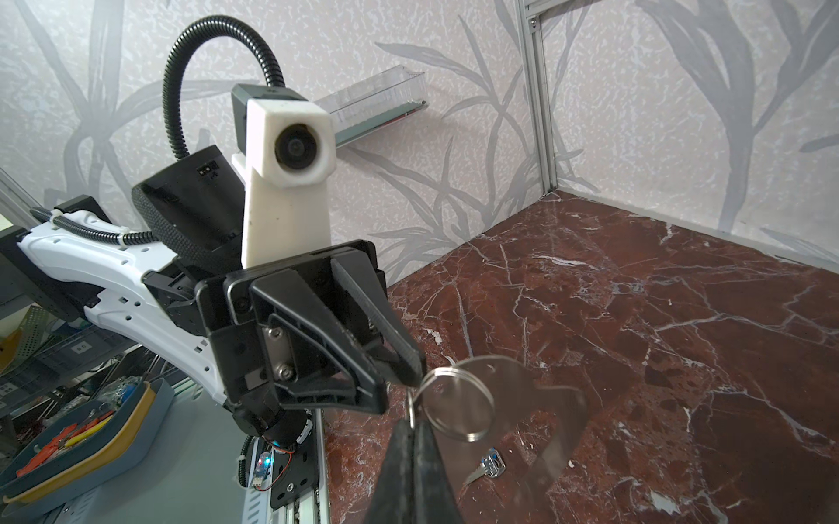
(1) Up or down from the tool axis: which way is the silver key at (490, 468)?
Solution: down
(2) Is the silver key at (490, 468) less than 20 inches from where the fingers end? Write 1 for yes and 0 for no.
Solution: 1
